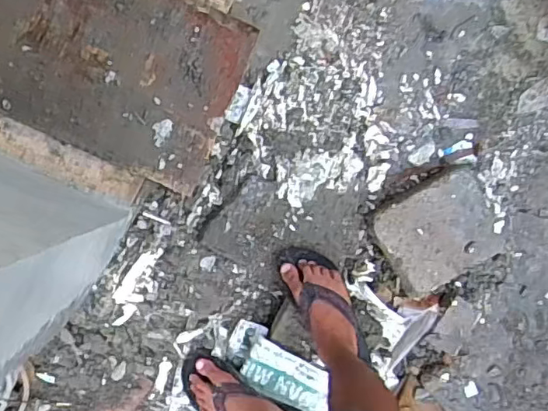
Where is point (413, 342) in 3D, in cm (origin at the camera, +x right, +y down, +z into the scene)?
(29.3, 28.7, 119.6)

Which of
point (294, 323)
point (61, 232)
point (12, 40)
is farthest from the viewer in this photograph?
point (294, 323)

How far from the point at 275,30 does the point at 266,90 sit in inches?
4.80

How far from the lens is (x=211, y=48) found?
1.000 metres

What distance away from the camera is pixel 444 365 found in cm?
122.5

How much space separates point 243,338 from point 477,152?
2.099 feet

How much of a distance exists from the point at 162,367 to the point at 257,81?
62.6 centimetres

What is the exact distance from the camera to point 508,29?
48.63 inches

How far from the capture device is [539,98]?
4.057 ft

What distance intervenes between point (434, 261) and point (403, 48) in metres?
0.454

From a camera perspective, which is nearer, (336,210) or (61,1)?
(61,1)

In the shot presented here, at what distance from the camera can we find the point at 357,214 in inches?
46.41

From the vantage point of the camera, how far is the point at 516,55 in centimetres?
124.1

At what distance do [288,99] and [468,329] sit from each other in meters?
0.615

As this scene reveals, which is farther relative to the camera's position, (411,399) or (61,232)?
(411,399)

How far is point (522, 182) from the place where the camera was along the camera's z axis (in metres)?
1.248

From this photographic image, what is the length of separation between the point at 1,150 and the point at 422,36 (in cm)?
86.9

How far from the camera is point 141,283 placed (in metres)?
1.142

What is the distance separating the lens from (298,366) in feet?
3.726

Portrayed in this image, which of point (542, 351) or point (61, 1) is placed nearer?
point (61, 1)

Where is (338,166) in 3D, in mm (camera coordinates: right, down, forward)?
(133, -80, 1178)

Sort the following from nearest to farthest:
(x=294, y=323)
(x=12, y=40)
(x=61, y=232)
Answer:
(x=61, y=232) → (x=12, y=40) → (x=294, y=323)

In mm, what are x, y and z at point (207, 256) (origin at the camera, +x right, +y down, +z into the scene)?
(-130, 100, 1120)
